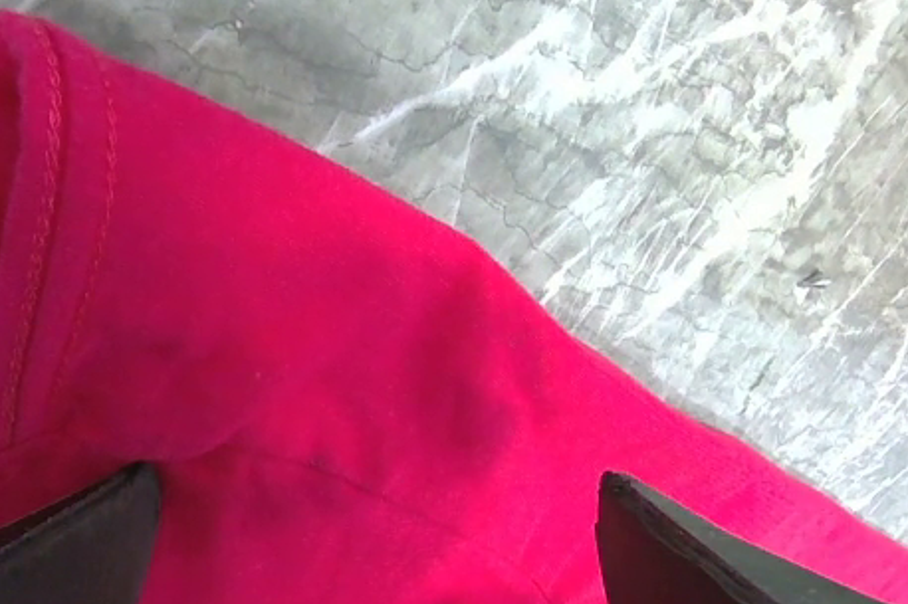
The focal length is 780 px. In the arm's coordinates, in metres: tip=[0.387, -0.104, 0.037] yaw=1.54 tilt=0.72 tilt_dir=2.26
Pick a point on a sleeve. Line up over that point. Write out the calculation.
Sleeve: pixel (28, 250)
Where the gripper would land: (325, 445)
Error right in the image ≈ -0.050 m
Error up in the image ≈ 0.049 m
Image right, in the arm's axes = (cos(yaw), sin(yaw)) = (cos(1.54), sin(1.54)) = (0.031, 1.000)
Image up, in the arm's axes = (-sin(yaw), cos(yaw)) = (-1.000, 0.031)
Move = error right * image right + error up * image up = -0.050 * (0.031, 1.000) + 0.049 * (-1.000, 0.031) = (-0.051, -0.048) m
Goal = tip + move = (0.387, -0.104) + (-0.051, -0.048) = (0.336, -0.152) m
Length of the move = sqrt((-0.051)^2 + (-0.048)^2) = 0.070 m
Lined up to begin with (within 0.02 m)? 0.070 >= 0.02, so no
